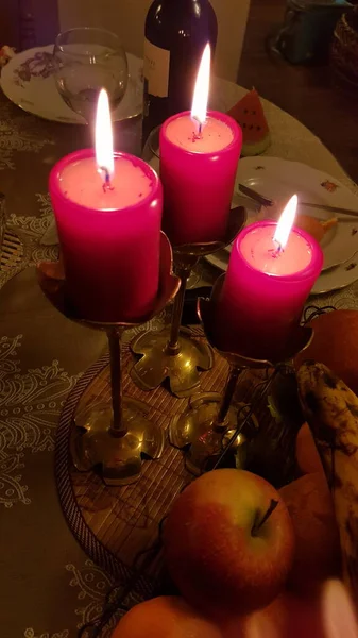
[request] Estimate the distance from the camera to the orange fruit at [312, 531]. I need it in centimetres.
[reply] It's 46.2 centimeters away.
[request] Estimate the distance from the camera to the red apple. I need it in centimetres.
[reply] It's 43.5 centimeters away.
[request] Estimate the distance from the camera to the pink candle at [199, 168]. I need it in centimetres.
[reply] It's 47.4 centimeters away.
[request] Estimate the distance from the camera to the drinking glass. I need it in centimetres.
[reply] It's 81.1 centimeters away.
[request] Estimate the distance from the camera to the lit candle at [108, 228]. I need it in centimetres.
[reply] It's 40.7 centimeters away.
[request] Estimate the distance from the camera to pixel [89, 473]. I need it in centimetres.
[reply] It's 55.9 centimeters away.
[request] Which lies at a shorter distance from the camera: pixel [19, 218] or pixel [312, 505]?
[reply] Closer: pixel [312, 505]
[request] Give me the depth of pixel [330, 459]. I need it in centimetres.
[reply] 45.8 centimeters, roughly.
